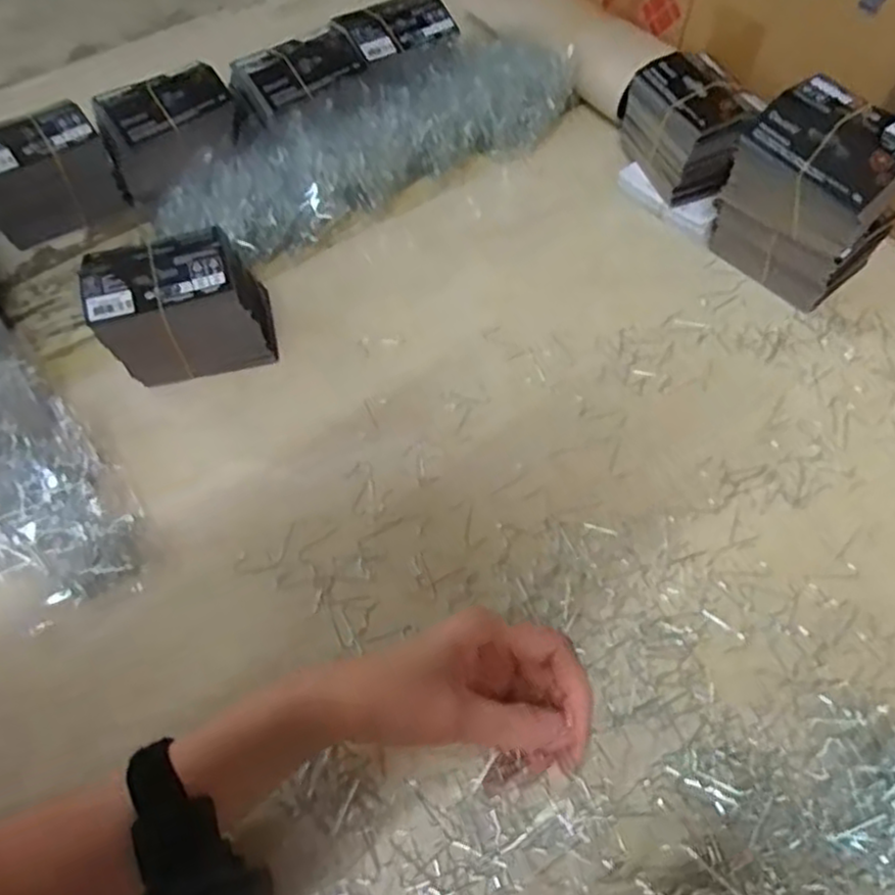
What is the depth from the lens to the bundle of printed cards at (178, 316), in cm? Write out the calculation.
Opposite edges: (89, 327), (266, 289)
Actual span across the view ≈ 13.4 cm
Span in the image = √((266 - 89)² + (327 - 289)²) = 181 px
Focal length ≈ 750 px
Distance = focal length · actual span / span in the image = 750 · 13.4 / 181 = 55.5 cm
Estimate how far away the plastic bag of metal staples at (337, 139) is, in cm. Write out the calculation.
Opposite edges: (159, 236), (559, 55)
Actual span across the view ≈ 39.2 cm
Span in the image = √((559 - 159)² + (236 - 55)²) = 439 px
Distance = focal length · actual span / span in the image = 750 · 39.2 / 439 = 67.0 cm
